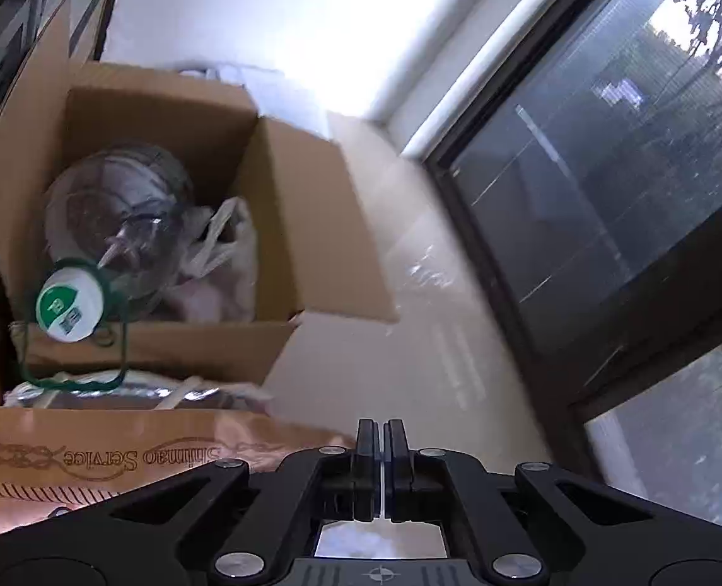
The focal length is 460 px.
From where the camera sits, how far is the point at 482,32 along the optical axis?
1.033 m

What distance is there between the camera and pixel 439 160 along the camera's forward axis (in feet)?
4.012

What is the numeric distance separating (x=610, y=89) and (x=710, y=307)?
1.837 ft

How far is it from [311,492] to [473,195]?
3.778 ft

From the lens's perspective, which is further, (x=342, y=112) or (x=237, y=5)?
(x=342, y=112)

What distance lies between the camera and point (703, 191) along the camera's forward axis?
71.0cm

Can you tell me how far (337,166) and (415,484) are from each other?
48.8 cm

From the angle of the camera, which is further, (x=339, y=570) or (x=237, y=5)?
(x=237, y=5)

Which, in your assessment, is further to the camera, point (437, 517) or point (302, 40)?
point (302, 40)

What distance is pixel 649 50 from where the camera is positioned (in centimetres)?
81.4

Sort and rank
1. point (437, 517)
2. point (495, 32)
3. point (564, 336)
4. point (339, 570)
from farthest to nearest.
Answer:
point (495, 32), point (564, 336), point (437, 517), point (339, 570)

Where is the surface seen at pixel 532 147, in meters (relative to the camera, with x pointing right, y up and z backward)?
(0.395, 0.341, -1.018)

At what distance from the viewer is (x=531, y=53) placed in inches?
39.90

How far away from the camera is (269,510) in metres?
0.070

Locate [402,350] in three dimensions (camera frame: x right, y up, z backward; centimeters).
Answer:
(6.7, -9.2, -76.1)

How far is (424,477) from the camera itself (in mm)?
96

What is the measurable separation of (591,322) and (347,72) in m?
0.858

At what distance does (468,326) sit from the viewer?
0.886 meters

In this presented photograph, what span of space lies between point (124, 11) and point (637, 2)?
1.187 m

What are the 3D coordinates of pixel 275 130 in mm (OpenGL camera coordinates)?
(-102, 192, -532)

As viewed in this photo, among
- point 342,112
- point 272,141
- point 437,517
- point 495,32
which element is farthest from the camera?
point 342,112

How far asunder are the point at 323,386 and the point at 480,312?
1.403 ft

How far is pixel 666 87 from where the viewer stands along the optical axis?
2.573 ft
